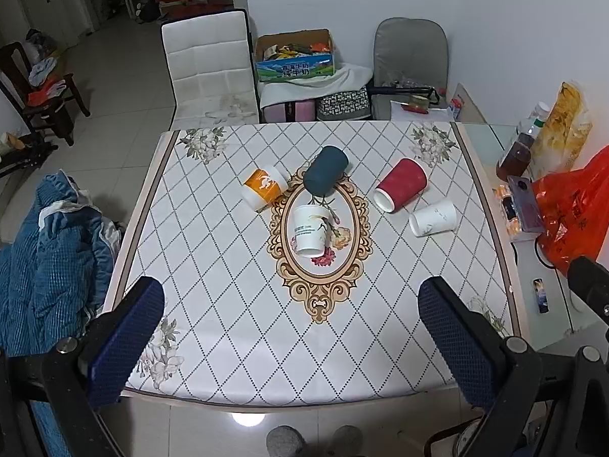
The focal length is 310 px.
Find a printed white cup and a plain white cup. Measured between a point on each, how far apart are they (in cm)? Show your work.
Printed white cup: at (266, 184), depth ~ 64.6 cm
Plain white cup: at (311, 219), depth ~ 59.5 cm
Difference in the image plane ~ 11.2 cm
Depth difference = 64.6 - 59.5 = 5.1 cm
Straight-line distance = sqrt(difference in the image plane**2 + depth difference**2) = sqrt(11.2**2 + 5.1**2) = 12.3 cm
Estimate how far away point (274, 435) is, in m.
0.891
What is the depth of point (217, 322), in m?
0.533
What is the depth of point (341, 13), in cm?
127.7
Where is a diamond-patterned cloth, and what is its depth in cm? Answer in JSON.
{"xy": [235, 340], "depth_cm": 51.1}
